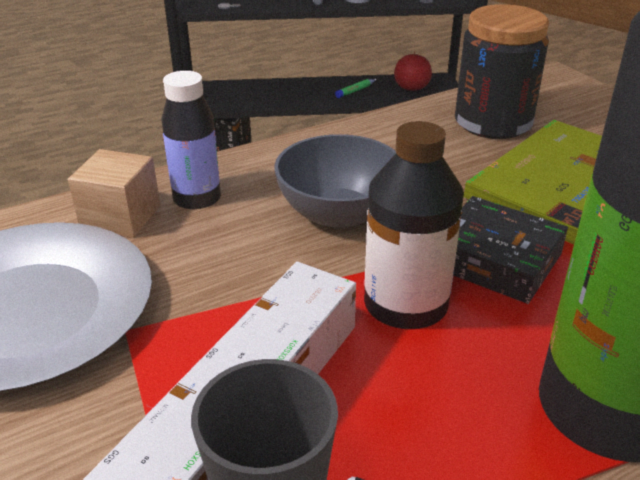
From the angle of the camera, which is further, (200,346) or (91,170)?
(91,170)

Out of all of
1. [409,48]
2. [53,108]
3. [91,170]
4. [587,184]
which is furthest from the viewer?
[409,48]

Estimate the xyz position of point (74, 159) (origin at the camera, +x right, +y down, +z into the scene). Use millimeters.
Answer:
(-767, -251, 2277)

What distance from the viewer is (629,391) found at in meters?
0.384

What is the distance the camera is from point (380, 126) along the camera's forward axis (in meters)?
0.750

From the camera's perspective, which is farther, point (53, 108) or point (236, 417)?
point (53, 108)

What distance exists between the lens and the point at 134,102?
2603mm

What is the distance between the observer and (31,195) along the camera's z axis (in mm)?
2111

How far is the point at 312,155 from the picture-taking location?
641mm

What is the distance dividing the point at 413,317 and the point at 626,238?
181 mm

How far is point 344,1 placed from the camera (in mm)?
1497

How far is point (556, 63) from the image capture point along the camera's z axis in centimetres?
88.1

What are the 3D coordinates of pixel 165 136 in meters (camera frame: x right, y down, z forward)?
(-0.126, -0.085, 0.596)

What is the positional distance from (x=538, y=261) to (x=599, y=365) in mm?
142

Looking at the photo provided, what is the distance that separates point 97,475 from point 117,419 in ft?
0.280

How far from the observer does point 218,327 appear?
50.5 centimetres

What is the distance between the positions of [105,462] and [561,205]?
0.409 m
